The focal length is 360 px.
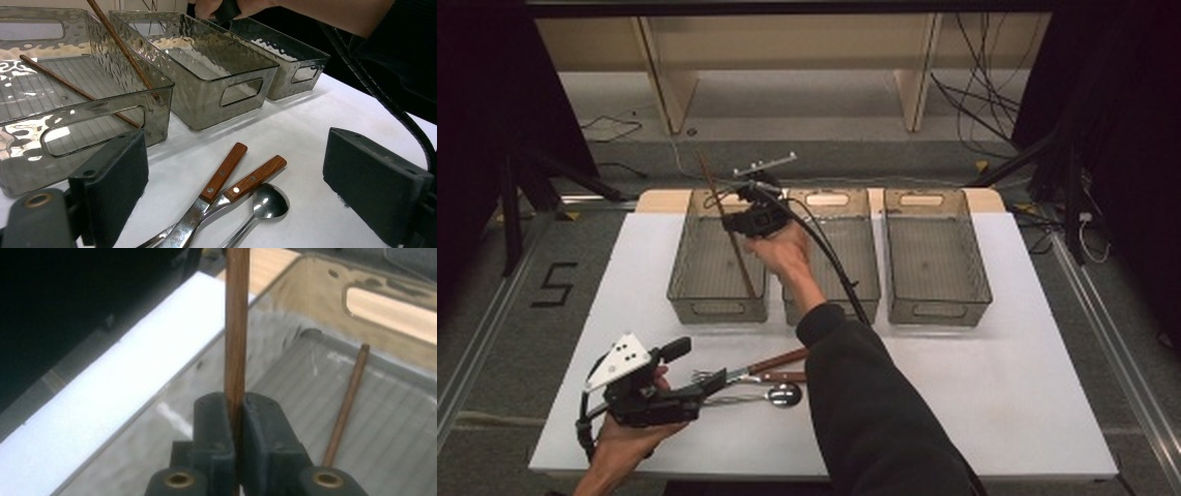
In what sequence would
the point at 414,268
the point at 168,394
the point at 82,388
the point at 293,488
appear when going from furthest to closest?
the point at 414,268, the point at 82,388, the point at 168,394, the point at 293,488

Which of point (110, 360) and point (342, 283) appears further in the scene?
point (110, 360)

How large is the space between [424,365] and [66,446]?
297 millimetres

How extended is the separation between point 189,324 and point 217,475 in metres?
0.309

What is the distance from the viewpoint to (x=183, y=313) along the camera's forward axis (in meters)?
0.386

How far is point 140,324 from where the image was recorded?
39.0 cm

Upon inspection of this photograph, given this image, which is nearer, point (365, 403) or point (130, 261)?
point (365, 403)

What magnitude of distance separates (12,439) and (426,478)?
34.3 cm

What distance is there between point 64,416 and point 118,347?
9.0 cm

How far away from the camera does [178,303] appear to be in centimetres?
39.8

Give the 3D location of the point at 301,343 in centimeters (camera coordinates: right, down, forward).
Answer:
(7.1, -2.4, 31.4)

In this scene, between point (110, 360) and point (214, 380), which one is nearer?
point (214, 380)

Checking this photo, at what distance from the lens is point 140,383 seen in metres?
0.339

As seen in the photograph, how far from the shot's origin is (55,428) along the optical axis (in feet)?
1.064

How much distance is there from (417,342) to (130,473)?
0.218 meters

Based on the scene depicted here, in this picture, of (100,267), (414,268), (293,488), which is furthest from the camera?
(414,268)

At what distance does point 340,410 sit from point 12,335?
3.372ft

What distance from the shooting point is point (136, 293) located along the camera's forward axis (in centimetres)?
128.2

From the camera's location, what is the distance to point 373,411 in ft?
0.853

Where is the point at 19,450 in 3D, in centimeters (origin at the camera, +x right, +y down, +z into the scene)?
(-18.5, 7.3, 31.7)

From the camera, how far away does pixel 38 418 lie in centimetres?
33.7

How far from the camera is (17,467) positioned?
11.98 inches

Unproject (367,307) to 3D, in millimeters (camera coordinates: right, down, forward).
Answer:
(108, -46, 270)
